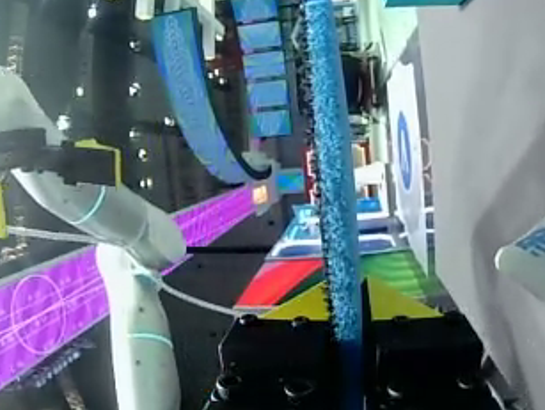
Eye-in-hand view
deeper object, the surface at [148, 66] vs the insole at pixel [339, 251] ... the surface at [148, 66]
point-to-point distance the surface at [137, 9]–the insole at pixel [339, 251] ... 8.0 meters
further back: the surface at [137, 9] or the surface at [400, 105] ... the surface at [137, 9]
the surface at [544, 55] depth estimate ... 0.3 meters
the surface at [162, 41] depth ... 7.1 meters
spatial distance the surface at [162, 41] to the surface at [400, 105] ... 5.1 meters
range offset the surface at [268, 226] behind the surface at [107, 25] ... 2.3 meters
